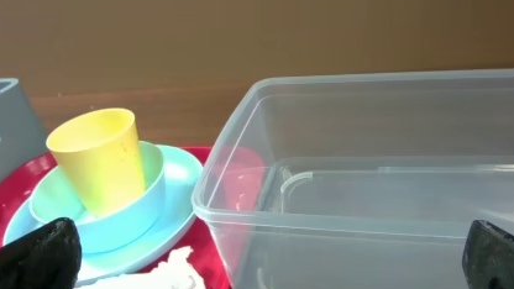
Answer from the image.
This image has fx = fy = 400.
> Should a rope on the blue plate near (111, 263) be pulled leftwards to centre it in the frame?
no
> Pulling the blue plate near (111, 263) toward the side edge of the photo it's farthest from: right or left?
right
